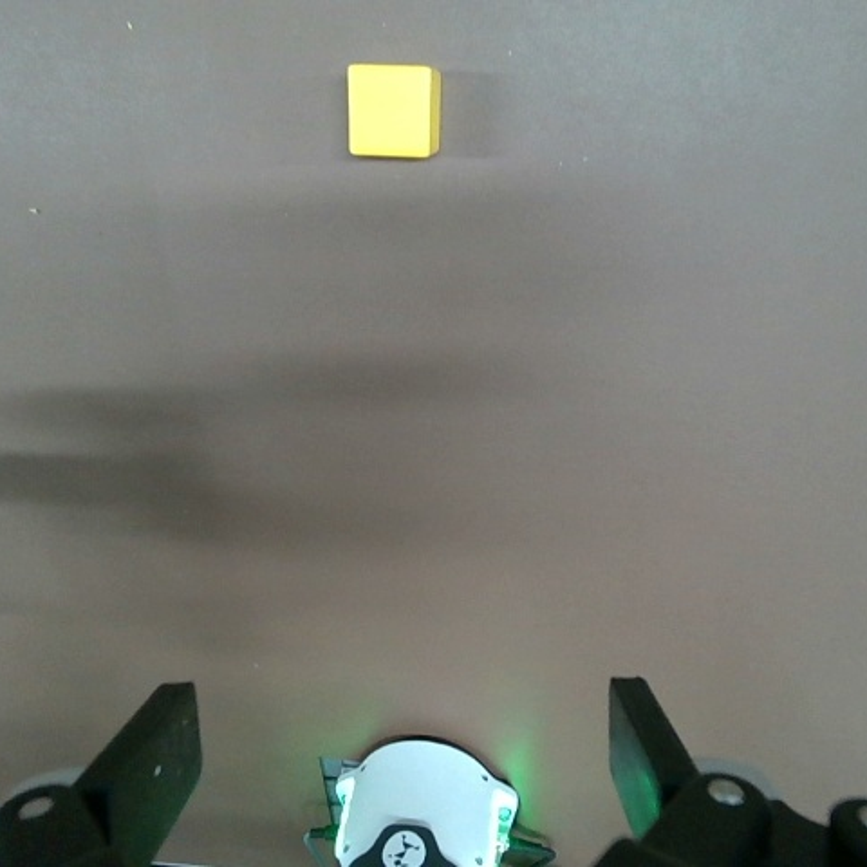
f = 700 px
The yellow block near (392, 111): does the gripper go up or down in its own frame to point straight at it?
It's up in the gripper's frame.
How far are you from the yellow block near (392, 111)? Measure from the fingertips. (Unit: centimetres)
36.2 centimetres, roughly.
